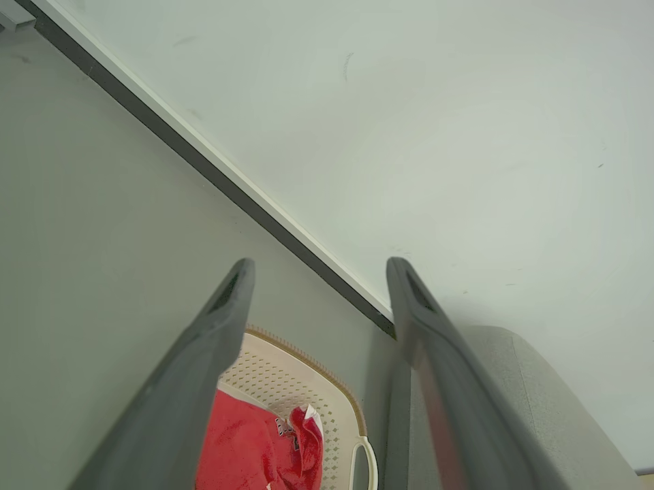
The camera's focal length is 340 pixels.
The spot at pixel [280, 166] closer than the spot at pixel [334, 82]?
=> no
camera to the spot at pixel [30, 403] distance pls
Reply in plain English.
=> The z-distance from the camera to the spot at pixel [30, 403] is 13.2 in.
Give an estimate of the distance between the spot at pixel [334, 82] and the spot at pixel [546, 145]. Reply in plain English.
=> The straight-line distance between the spot at pixel [334, 82] and the spot at pixel [546, 145] is 13.8 in.
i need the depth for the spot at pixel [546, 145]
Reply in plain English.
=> Measured from the camera, the spot at pixel [546, 145] is 20.8 in away.
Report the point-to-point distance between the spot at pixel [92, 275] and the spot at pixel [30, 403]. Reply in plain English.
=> Measured in 3D, the distance from the spot at pixel [92, 275] to the spot at pixel [30, 403] is 6.3 in.
